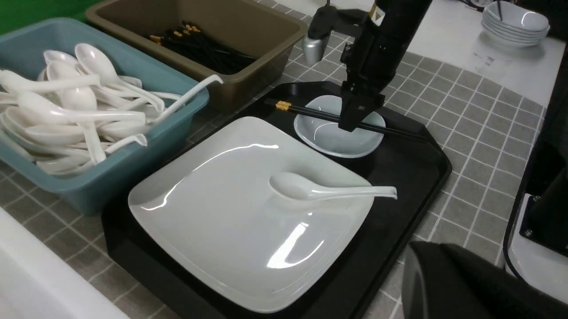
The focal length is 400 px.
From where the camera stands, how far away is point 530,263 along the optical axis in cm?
49.5

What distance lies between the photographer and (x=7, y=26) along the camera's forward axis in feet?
1.86

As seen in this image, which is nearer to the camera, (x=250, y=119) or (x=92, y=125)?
(x=92, y=125)

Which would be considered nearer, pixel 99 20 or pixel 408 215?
pixel 408 215

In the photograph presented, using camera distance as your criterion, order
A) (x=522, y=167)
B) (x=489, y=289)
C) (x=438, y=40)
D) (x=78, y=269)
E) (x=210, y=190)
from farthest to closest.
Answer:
(x=438, y=40) > (x=522, y=167) > (x=210, y=190) > (x=78, y=269) > (x=489, y=289)

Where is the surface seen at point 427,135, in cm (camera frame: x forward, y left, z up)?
(61.1, -21.6, 4.4)

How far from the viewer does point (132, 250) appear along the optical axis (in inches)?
16.75

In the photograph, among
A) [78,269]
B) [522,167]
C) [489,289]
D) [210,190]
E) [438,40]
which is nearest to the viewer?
[489,289]

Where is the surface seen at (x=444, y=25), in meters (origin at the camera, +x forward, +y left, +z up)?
(0.941, -0.371, 0.325)

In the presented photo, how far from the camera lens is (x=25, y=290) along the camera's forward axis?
31.1 cm

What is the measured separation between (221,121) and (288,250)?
253 millimetres

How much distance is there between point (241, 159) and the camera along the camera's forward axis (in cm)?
55.3

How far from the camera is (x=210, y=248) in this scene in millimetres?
453

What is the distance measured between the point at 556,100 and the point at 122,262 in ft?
2.60

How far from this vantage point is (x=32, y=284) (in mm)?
283

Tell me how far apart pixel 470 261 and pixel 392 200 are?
44.7 centimetres

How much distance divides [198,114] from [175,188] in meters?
0.17

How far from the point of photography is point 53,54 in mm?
597

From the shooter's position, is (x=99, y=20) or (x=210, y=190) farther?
(x=99, y=20)

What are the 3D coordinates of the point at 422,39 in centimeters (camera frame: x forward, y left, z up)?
(88.2, -30.0, 27.5)

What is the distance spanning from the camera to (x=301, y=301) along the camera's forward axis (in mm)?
422

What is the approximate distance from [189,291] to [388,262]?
0.23 metres

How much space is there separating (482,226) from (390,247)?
142mm
